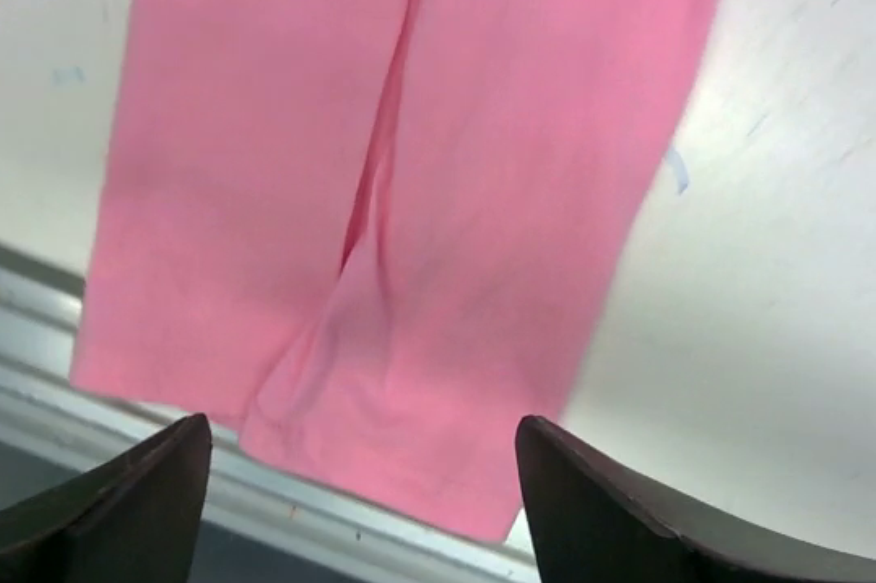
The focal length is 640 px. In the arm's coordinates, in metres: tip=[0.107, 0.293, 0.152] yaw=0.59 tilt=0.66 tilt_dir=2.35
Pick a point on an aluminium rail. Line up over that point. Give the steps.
Aluminium rail: at (324, 517)
Going straight down, the gripper lands at: (411, 325)
Error right in the image: about -0.042 m
Error up in the image: about -0.101 m
Image right, in the arm's axes = (cos(yaw), sin(yaw)) = (cos(0.59), sin(0.59)) = (0.831, 0.556)
Image up, in the arm's axes = (-sin(yaw), cos(yaw)) = (-0.556, 0.831)
Move = error right * image right + error up * image up = -0.042 * (0.831, 0.556) + (-0.101) * (-0.556, 0.831) = (0.021, -0.107) m
Target = tip + move = (0.107, 0.293) + (0.021, -0.107) = (0.128, 0.186) m
Distance to move = sqrt(0.021^2 + (-0.107)^2) = 0.109 m
Lined up before the move (within 0.02 m)? 0.109 >= 0.02, so no
